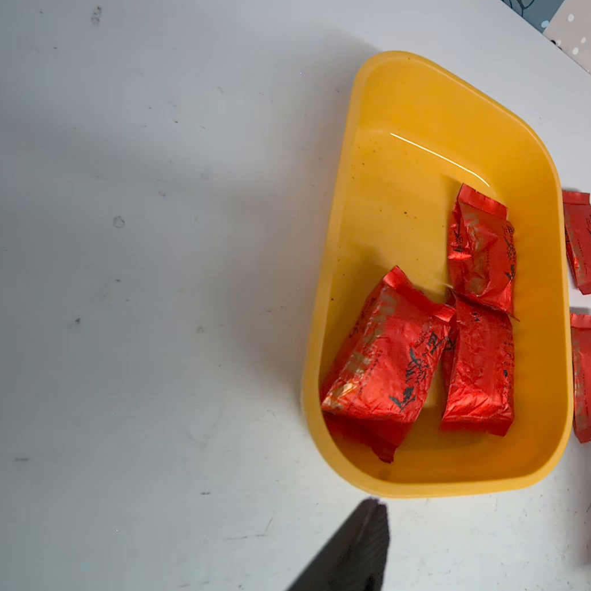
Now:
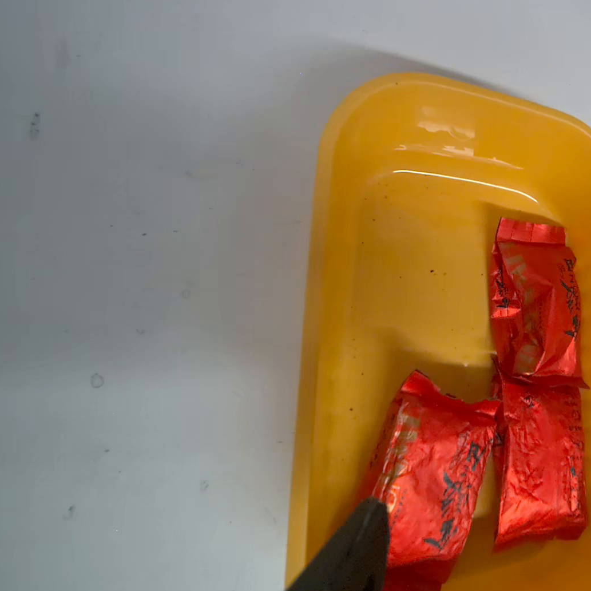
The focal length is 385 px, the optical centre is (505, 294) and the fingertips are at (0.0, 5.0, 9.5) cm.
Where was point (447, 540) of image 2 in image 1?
[406, 405]
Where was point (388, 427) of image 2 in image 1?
[368, 307]
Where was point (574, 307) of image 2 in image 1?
[512, 258]
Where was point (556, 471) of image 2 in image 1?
[493, 369]
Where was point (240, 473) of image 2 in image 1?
[233, 327]
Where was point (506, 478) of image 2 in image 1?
[455, 369]
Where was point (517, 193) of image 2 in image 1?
[473, 175]
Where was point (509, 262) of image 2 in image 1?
[467, 216]
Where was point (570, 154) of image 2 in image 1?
[518, 149]
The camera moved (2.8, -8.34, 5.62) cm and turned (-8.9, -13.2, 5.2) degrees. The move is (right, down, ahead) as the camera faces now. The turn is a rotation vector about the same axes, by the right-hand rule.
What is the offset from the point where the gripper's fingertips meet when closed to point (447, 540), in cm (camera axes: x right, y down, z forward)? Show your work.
Same point in image 1: (406, 405)
Lens distortion: small
Without the rotation = (406, 405) rotated by (8.9, 13.2, -5.2) degrees = (506, 344)
Disparity in y = 344 - 540 = -196 px
Pixels from centre = 344 - 294 = 50 px
Depth = (focal length · move down - pixels from centre · move ahead) / disparity = (385 · (-8.34) - 50 · 5.62) / (-196) = (-3210.9 - 281) / (-196) = -3491.9 / (-196) = 17.8 cm
Right of the camera ≈ -2.7 cm
Down from the camera ≈ 10.7 cm
Offset = (right, down, depth) - fingertips = (-2.7, 10.7, 17.8) - (0.0, 5.0, 9.5) = (-2.7, 5.7, 8.3) cm
Would closing now pinch that exact spot? no
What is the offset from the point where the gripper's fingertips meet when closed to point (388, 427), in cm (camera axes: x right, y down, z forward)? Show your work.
Same point in image 1: (368, 307)
Lens distortion: small
Without the rotation = (368, 307) rotated by (8.9, 13.2, -5.2) degrees = (461, 256)
Disparity in y = 256 - 427 = -171 px
Pixels from centre = 256 - 294 = -38 px
Depth = (focal length · move down - pixels from centre · move ahead) / disparity = (385 · (-8.34) - (-38) · 5.62) / (-171) = (-3210.9 - (-213.56)) / (-171) = -2997.34 / (-171) = 17.5 cm
Right of the camera ≈ -5.3 cm
Down from the camera ≈ 5.7 cm
Offset = (right, down, depth) - fingertips = (-5.3, 5.7, 17.5) - (0.0, 5.0, 9.5) = (-5.3, 0.7, 8.0) cm
Would closing now pinch that exact spot? no
